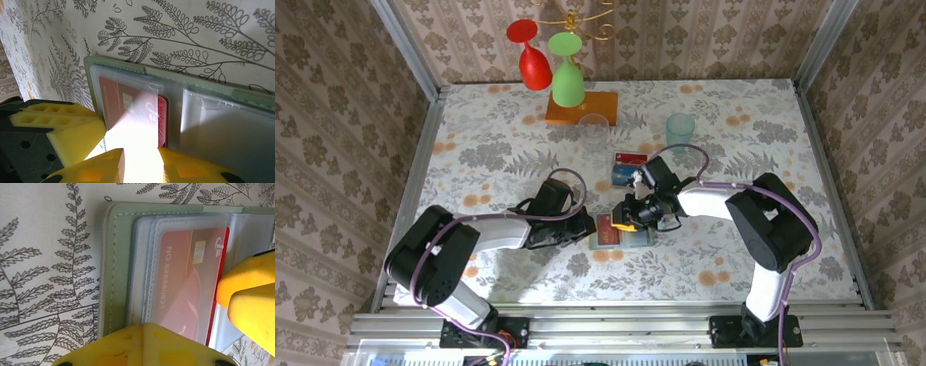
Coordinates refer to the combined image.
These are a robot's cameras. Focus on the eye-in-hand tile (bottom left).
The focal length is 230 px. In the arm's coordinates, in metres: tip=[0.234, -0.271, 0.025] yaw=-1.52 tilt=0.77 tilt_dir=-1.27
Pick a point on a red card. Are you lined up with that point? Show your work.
Red card: pixel (190, 281)
Going straight down, the gripper lands at: (127, 324)
Error right in the image: about 0.030 m
Error up in the image: about 0.016 m
Image right, in the arm's axes = (cos(yaw), sin(yaw)) = (cos(-1.52), sin(-1.52)) = (0.051, -0.999)
Image up, in the arm's axes = (-sin(yaw), cos(yaw)) = (0.999, 0.051)
Move = error right * image right + error up * image up = 0.030 * (0.051, -0.999) + 0.016 * (0.999, 0.051) = (0.018, -0.029) m
New position = tip + move = (0.234, -0.271) + (0.018, -0.029) = (0.252, -0.300) m
Length of the move = sqrt(0.018^2 + (-0.029)^2) = 0.034 m
Lined up (within 0.02 m)? 0.034 >= 0.02, so no
